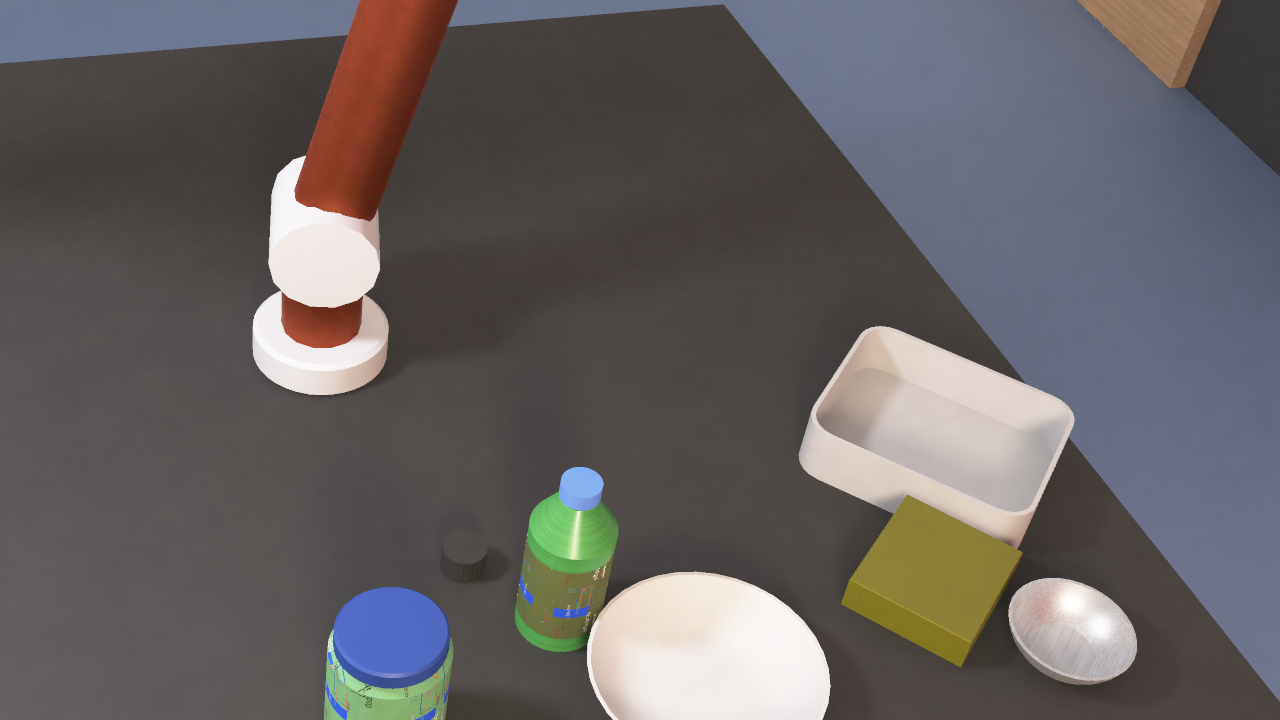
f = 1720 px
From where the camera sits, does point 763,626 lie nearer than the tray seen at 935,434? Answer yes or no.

Yes

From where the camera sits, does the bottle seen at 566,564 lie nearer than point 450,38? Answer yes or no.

Yes

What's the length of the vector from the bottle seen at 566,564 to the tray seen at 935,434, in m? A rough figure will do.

About 0.4 m.

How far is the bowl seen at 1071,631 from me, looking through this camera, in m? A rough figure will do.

It's about 1.4 m away.

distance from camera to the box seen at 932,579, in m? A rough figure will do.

I'd say 1.3 m.

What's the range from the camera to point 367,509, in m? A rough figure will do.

About 1.4 m from the camera.

